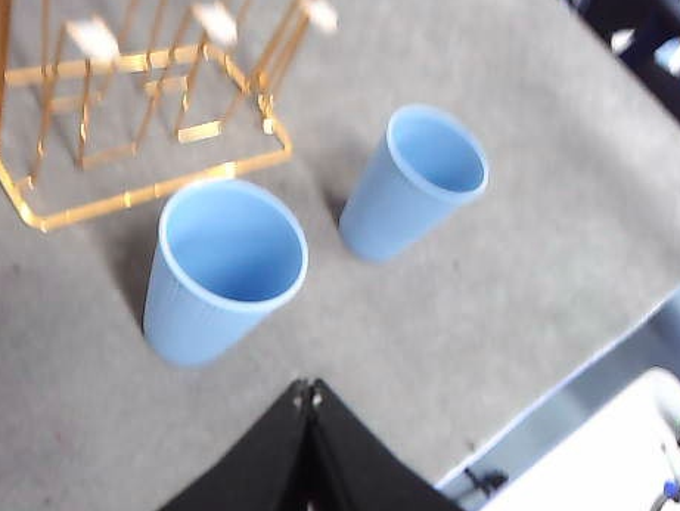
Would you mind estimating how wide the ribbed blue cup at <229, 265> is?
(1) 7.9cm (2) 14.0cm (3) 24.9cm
1

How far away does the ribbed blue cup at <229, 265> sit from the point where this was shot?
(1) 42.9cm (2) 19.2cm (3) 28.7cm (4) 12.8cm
1

